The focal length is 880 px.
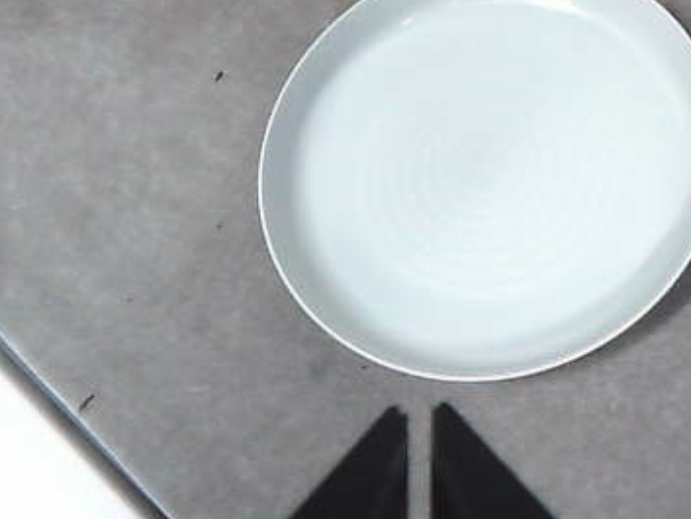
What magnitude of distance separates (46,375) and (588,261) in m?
0.237

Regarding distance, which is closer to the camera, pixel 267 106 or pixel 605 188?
pixel 605 188

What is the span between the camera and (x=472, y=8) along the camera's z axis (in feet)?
1.247

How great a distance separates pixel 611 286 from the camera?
324 mm

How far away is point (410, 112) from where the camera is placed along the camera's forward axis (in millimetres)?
376

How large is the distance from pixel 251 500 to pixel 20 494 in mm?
104

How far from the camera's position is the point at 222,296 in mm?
383

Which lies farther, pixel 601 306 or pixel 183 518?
pixel 183 518

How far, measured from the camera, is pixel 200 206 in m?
0.401

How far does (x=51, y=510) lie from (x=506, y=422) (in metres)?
0.191

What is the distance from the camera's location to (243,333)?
1.227 ft

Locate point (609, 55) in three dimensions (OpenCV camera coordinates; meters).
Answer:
(0.109, -0.084, 0.353)

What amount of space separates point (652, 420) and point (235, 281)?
0.587 feet

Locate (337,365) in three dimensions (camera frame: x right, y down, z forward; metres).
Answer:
(-0.003, 0.042, 0.355)

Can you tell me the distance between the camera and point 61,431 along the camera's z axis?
1.274 feet

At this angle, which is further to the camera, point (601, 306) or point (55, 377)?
point (55, 377)

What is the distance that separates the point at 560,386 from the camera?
1.061 feet

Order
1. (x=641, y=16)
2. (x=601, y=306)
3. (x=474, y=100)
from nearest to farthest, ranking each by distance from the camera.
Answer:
(x=601, y=306) < (x=641, y=16) < (x=474, y=100)

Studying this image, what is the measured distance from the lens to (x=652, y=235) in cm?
32.4

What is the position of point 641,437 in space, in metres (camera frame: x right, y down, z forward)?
(0.105, 0.063, 0.309)

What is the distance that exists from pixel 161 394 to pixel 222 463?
0.041 metres

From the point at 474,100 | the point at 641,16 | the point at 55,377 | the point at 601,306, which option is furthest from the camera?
the point at 55,377

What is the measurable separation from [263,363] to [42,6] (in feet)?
0.785
